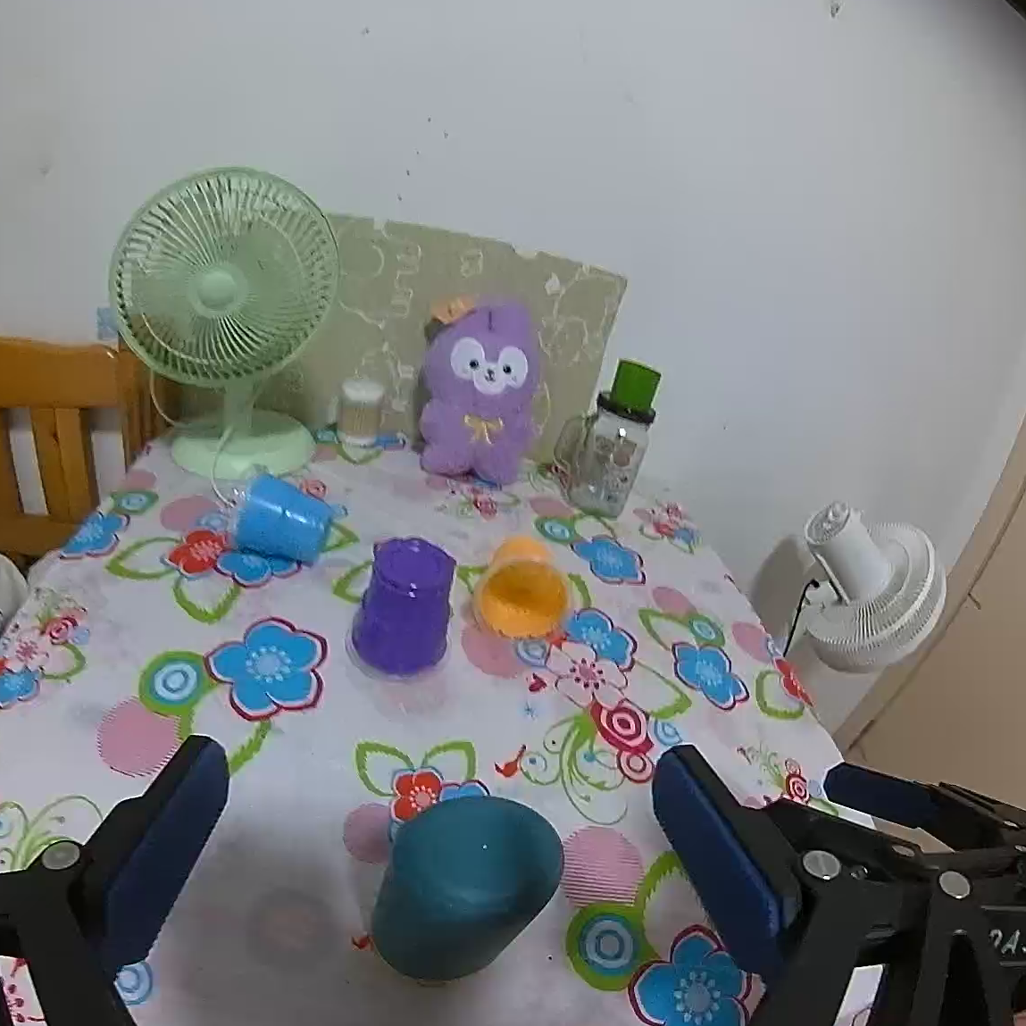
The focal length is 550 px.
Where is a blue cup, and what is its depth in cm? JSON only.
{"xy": [279, 520], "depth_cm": 43.5}
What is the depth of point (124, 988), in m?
0.179
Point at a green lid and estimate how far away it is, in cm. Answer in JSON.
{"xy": [636, 385], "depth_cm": 56.1}
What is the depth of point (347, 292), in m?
0.605
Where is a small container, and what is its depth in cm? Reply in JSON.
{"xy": [361, 411], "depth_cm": 65.6}
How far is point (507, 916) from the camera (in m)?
0.164
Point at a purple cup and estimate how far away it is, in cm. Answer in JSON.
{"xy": [402, 607], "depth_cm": 35.0}
